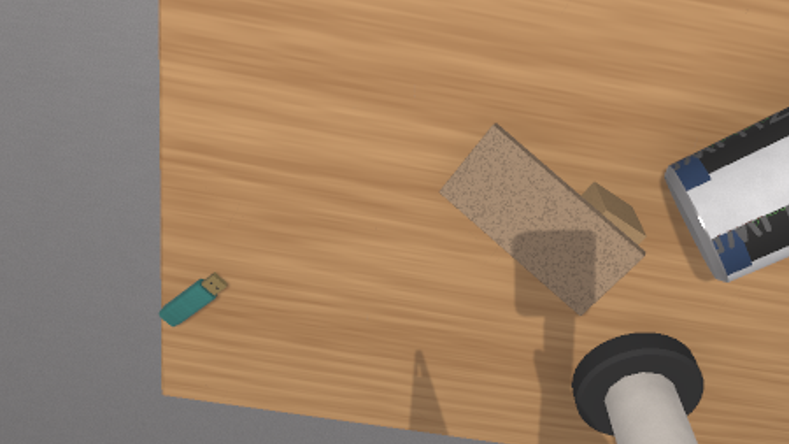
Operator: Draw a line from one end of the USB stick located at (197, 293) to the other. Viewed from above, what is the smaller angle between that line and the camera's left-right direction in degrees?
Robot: 39
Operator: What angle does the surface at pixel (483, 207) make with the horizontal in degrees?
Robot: 25
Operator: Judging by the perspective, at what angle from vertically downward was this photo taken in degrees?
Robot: 32
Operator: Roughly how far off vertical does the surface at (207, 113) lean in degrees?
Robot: 90
